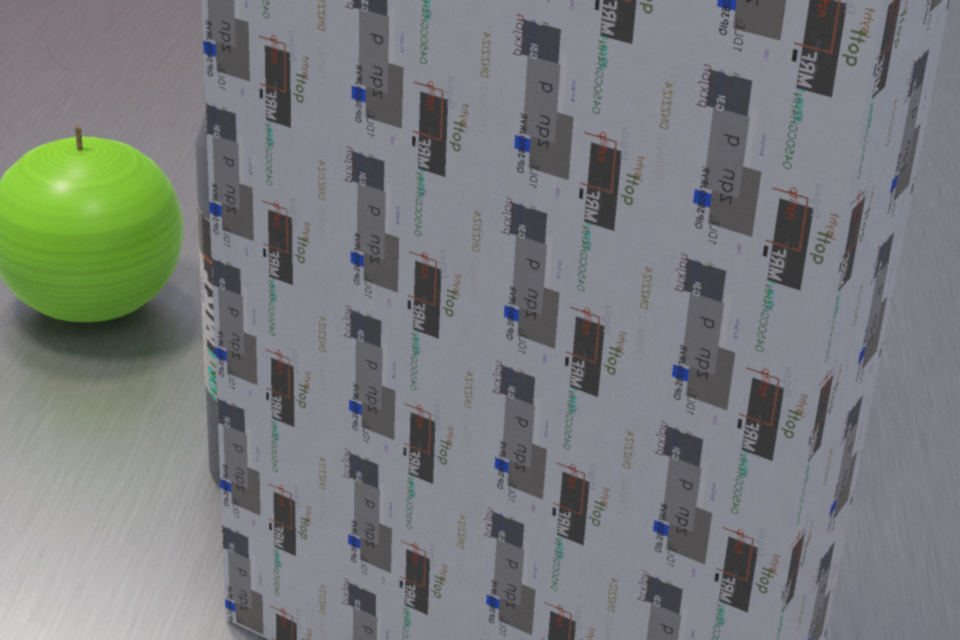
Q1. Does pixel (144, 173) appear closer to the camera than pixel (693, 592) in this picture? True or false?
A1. false

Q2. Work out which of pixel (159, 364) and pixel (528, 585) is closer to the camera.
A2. pixel (528, 585)

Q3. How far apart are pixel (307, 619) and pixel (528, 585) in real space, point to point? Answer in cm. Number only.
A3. 9.7

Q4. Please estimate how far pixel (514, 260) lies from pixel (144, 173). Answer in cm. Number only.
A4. 31.4

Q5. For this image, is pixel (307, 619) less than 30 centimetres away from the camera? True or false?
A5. false

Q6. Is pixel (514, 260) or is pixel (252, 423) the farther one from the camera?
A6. pixel (252, 423)

